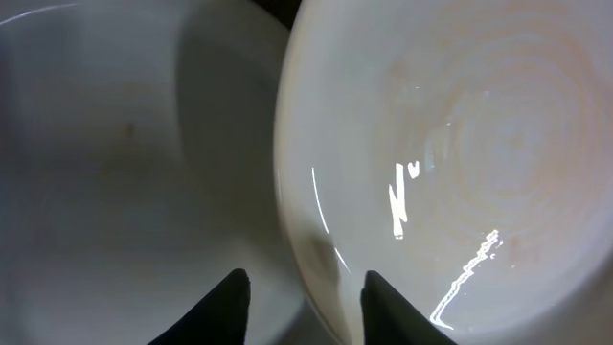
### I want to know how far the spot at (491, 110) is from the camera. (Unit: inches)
4.6 inches

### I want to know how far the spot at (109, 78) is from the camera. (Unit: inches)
4.4 inches

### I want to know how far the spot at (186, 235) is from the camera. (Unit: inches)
5.1 inches

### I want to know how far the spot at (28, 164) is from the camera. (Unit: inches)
4.6 inches

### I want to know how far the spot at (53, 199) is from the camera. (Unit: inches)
4.8 inches

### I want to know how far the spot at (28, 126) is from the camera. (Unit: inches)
4.5 inches

